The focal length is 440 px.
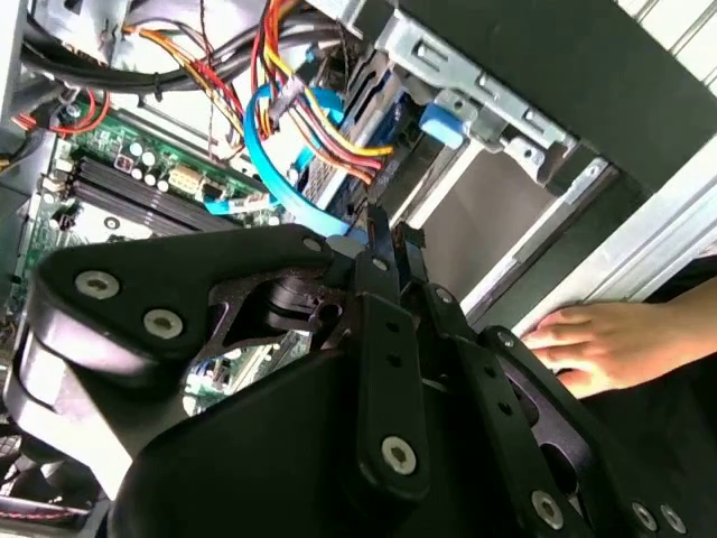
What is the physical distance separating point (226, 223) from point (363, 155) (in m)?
0.20

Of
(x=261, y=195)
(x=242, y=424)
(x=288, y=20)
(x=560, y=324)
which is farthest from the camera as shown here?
(x=560, y=324)

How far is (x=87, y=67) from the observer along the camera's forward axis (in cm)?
21.8

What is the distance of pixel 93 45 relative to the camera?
0.23 metres

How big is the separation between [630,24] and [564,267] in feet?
0.30

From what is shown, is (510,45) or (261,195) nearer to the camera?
(510,45)

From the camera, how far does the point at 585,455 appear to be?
0.301 feet

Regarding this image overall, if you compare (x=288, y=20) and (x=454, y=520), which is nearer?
(x=454, y=520)

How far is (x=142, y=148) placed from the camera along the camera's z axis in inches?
12.05

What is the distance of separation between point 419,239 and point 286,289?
62 mm

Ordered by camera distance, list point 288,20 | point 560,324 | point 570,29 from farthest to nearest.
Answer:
point 560,324
point 288,20
point 570,29

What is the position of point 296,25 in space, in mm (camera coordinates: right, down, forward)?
(-30, -121, 221)

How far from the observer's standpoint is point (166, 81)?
0.800 feet

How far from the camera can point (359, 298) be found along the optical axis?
0.10 meters

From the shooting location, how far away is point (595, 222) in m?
0.18

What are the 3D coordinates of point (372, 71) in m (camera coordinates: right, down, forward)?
(0.008, -0.100, 0.226)

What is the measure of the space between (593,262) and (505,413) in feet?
1.25

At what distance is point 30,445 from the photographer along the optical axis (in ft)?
1.07

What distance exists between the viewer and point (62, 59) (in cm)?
20.4

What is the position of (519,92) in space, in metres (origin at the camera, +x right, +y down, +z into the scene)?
(0.054, -0.058, 0.146)

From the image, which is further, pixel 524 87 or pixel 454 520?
pixel 524 87

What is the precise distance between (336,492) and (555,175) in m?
0.15

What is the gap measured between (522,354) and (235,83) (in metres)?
0.22
